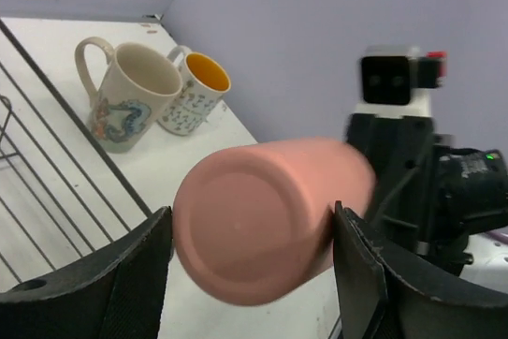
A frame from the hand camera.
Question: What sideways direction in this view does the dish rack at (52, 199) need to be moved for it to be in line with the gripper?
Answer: right

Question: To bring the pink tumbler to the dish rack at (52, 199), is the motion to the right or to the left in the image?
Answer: left

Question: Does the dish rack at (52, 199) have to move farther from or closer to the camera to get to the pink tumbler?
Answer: closer

